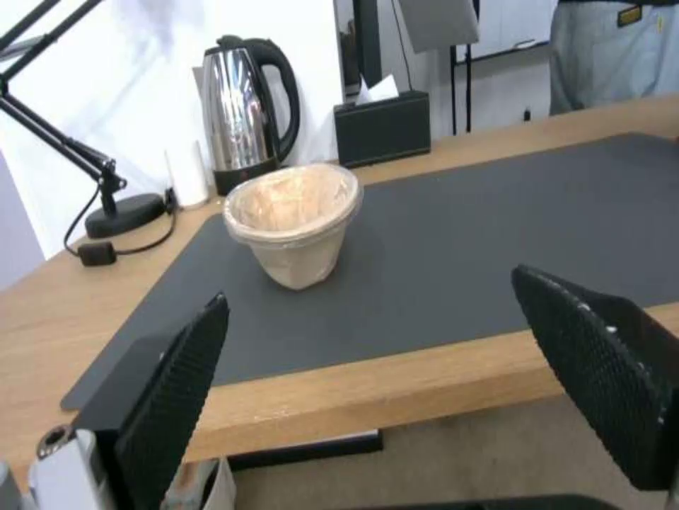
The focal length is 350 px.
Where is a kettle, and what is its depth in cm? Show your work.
Position in the image: (246, 146)
Edges: (203, 119), (299, 100)
Span in pixels = √((299 − 203)² + (119 − 100)²) = 98 px
True span ≈ 20.1 cm
Distance = focal length × true span / span in pixels = 350 × 20.1 / 98 = 71.8 cm
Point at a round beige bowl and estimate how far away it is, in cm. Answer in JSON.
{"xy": [291, 213], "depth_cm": 45.1}
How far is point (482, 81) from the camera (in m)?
2.70
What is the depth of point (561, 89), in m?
1.10
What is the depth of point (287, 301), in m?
0.35
